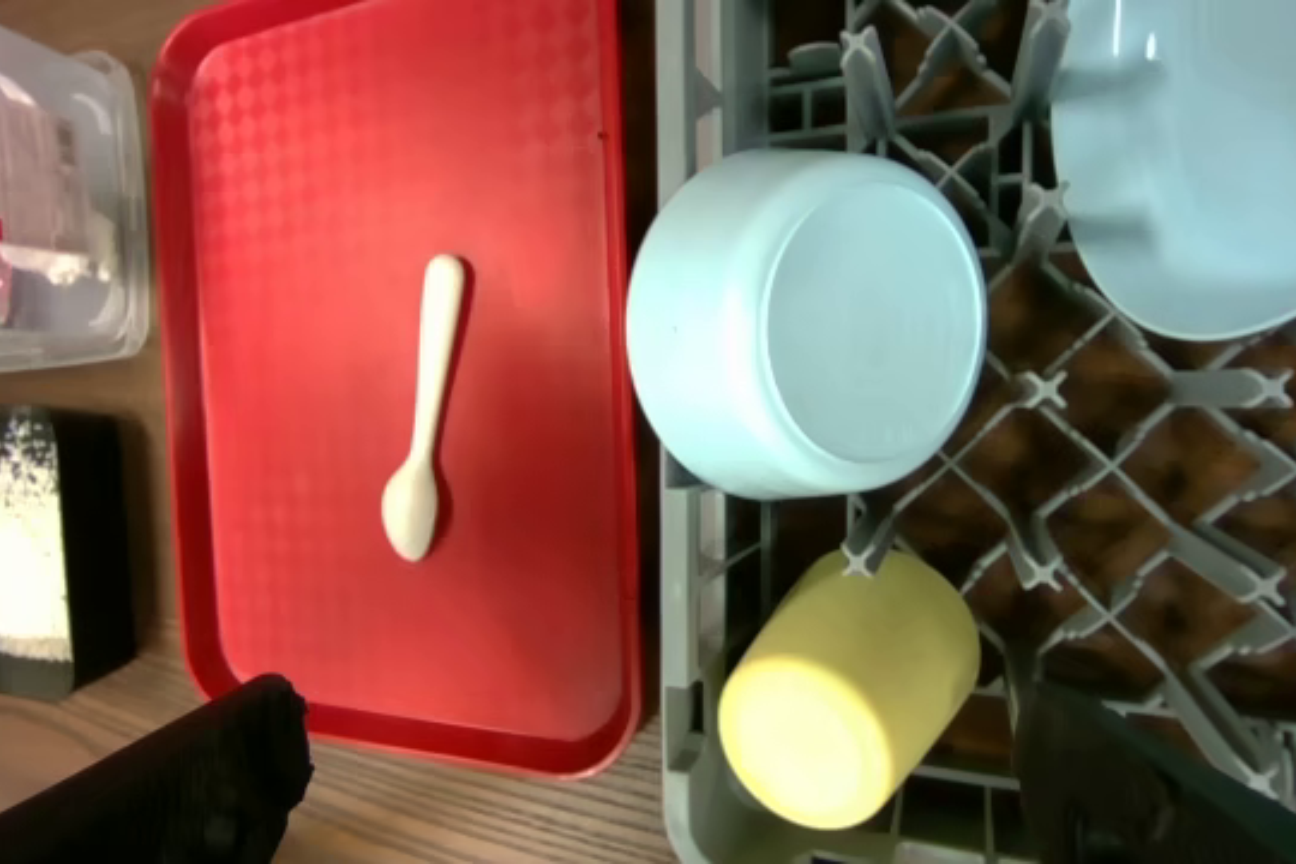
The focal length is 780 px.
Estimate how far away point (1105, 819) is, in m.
0.077
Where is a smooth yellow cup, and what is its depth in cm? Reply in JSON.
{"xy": [848, 687], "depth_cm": 22.6}
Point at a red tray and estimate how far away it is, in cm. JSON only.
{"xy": [390, 130], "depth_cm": 40.5}
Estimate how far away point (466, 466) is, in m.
0.397
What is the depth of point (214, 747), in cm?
7.6
